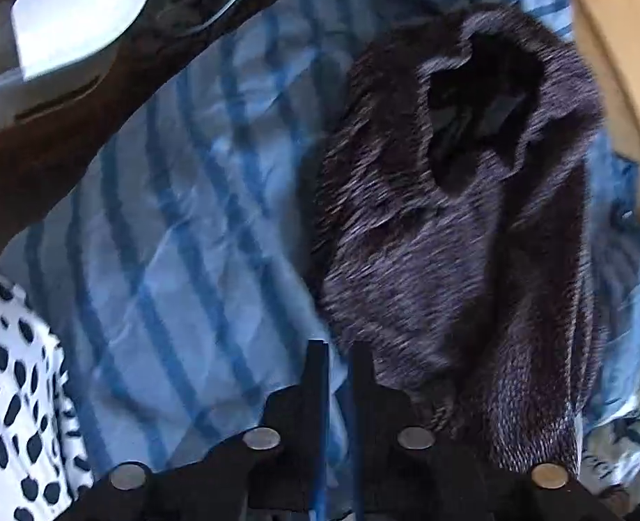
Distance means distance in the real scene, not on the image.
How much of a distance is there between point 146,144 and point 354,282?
187 millimetres

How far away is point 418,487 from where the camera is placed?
7.2 cm

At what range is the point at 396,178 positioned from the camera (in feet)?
1.04

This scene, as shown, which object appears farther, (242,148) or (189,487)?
(242,148)

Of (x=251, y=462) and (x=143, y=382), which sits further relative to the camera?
(x=143, y=382)

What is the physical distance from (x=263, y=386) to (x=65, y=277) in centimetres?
16.0

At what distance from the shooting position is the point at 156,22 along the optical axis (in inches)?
16.37

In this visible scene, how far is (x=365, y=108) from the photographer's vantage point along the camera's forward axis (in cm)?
33.0

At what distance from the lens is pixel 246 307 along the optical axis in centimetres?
30.0

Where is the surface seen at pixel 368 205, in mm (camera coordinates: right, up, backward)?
(36, 41, -319)

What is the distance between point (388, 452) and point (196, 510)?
0.04 m

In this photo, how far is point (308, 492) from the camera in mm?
72

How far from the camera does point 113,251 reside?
10.40 inches

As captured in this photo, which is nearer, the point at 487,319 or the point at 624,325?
the point at 487,319

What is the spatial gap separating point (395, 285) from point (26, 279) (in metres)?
0.28

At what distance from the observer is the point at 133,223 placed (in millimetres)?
273

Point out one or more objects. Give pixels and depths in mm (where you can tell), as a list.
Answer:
- dark speckled knit garment [454, 211]
- blue striped bedsheet [175, 211]: 284 mm

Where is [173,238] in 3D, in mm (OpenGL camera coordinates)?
(-100, 14, -280)
